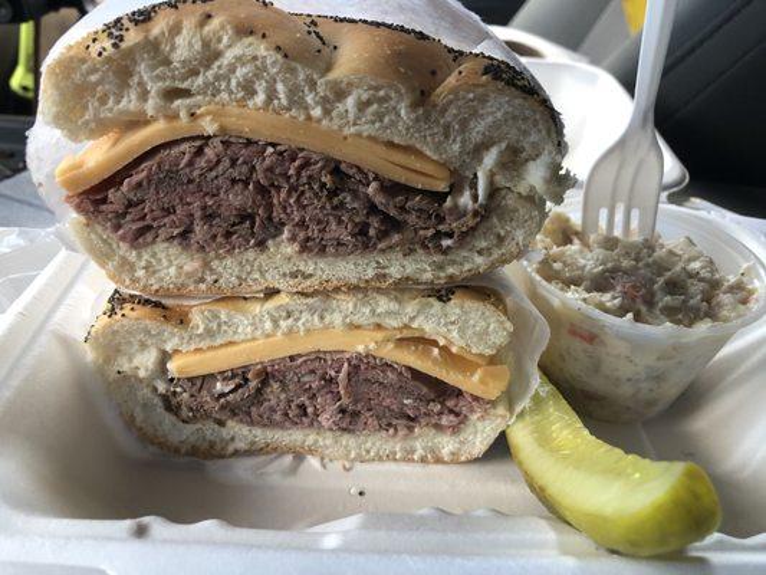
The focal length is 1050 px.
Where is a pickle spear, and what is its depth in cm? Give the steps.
Pixel: (610, 483)
Edges: (509, 429), (704, 535)
Size in pixels = √((704 − 509)² + (535 − 429)²) = 222 px
Real size ≈ 4.8 cm
Distance from the camera = focal length × real size / size in pixels = 1050 × 4.8 / 222 = 22.7 cm
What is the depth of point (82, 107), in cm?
24.8
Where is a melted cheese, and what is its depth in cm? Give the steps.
Pixel: (255, 130)
Edges: (65, 158), (447, 170)
Size in pixels = √((447 − 65)² + (170 − 158)²) = 382 px
Real size ≈ 9.0 cm
Distance from the camera = focal length × real size / size in pixels = 1050 × 9.0 / 382 = 24.7 cm
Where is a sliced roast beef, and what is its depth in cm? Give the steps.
Pixel: (266, 200)
Edges: (71, 197), (479, 217)
Size in pixels = √((479 − 71)² + (217 − 197)²) = 408 px
Real size ≈ 10.0 cm
Distance from the camera = focal length × real size / size in pixels = 1050 × 10.0 / 408 = 25.7 cm
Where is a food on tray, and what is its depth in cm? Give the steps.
Pixel: (312, 374)
Edges: (99, 368), (508, 377)
Size in pixels = √((508 − 99)² + (377 − 368)²) = 409 px
Real size ≈ 11.0 cm
Distance from the camera = focal length × real size / size in pixels = 1050 × 11.0 / 409 = 28.2 cm
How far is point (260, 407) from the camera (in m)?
0.289
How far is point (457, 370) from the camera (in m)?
0.277
